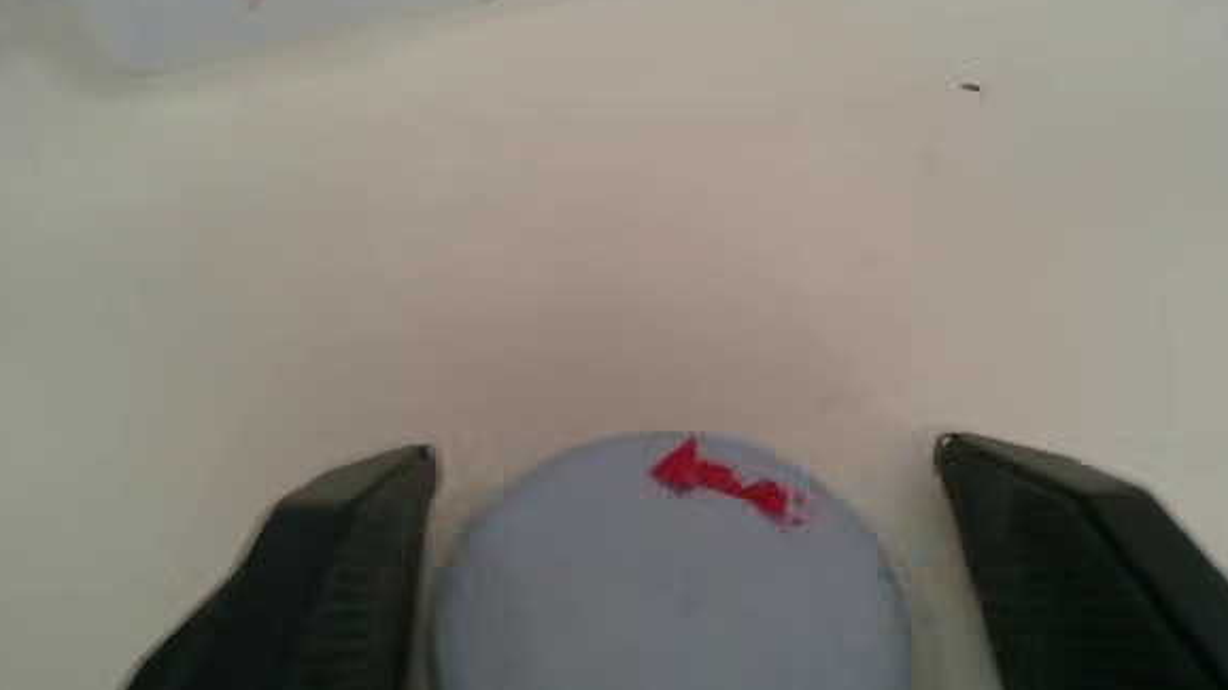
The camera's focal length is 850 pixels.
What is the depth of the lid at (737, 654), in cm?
8.2
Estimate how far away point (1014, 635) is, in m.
0.08
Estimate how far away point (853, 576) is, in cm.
8.4
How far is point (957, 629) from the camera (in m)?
0.10
